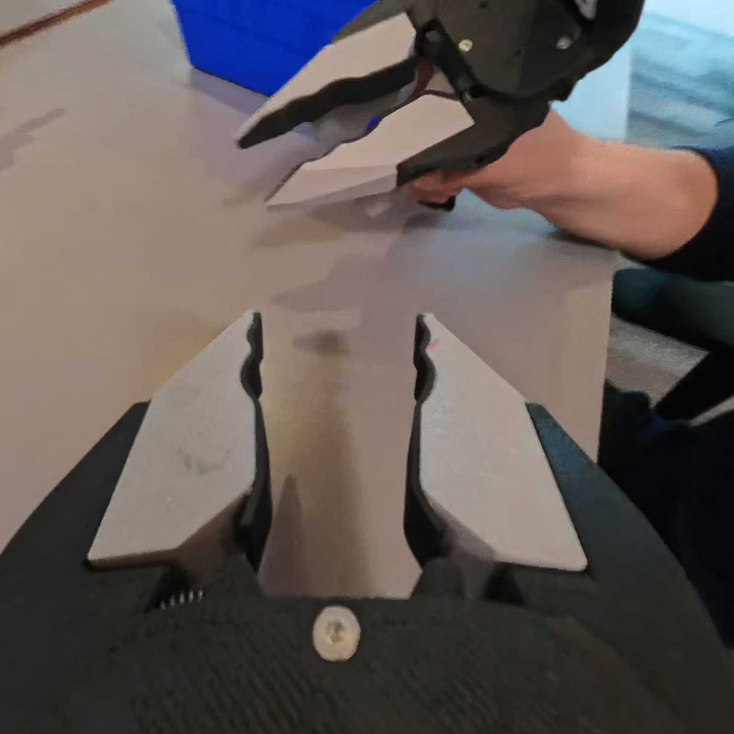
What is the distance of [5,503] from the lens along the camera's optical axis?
174mm

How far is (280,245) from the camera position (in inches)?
11.06

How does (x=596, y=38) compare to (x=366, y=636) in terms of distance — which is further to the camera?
(x=596, y=38)

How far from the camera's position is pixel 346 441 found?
0.218 m

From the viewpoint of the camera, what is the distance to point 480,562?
6.6 cm

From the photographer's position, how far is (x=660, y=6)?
3.202 m

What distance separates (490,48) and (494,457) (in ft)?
0.630

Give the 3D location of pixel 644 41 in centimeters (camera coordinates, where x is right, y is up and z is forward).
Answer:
(183.4, 218.5, 277.3)

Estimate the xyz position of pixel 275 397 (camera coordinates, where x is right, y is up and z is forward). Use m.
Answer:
(-0.054, -0.017, 0.223)

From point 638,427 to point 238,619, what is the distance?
472 mm

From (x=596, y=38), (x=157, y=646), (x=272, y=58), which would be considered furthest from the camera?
(x=272, y=58)

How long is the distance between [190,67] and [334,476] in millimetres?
423

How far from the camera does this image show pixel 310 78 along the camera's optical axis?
0.187 m

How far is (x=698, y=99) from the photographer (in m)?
2.428

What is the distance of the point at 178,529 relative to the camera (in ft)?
0.211

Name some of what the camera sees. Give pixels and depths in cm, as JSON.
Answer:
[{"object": "grey table", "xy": [68, 287], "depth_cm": 23.3}]

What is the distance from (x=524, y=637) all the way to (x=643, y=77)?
3.392m
